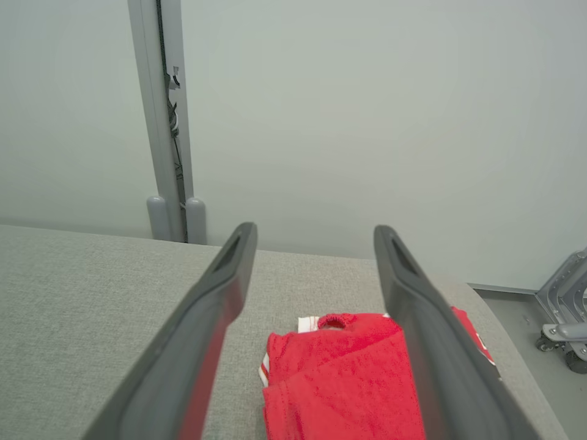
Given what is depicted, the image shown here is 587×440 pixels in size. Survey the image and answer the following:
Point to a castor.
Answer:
[581, 364]

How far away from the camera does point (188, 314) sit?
0.237 ft

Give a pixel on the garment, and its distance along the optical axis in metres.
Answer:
(336, 378), 0.208 metres

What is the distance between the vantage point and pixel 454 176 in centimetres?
60.8

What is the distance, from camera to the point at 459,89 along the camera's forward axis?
502 millimetres

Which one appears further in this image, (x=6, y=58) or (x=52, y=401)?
(x=6, y=58)

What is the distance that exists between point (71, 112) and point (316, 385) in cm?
60.3

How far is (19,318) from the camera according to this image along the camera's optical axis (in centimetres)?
27.1

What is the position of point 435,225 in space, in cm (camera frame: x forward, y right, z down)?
(68.5, 33.9, 1.1)

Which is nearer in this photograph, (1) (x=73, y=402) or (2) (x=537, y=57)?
(1) (x=73, y=402)

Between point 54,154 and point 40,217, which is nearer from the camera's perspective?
point 54,154

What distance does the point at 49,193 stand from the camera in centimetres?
63.5

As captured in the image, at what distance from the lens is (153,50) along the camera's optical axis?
485 millimetres

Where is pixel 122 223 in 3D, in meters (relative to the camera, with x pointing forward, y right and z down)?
(0.682, -0.373, 0.008)

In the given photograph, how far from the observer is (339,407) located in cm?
19.4

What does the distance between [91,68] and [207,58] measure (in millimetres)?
188

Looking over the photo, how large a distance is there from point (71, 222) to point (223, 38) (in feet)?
1.687

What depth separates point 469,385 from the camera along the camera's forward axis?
54 mm

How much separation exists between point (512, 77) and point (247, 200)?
0.554m
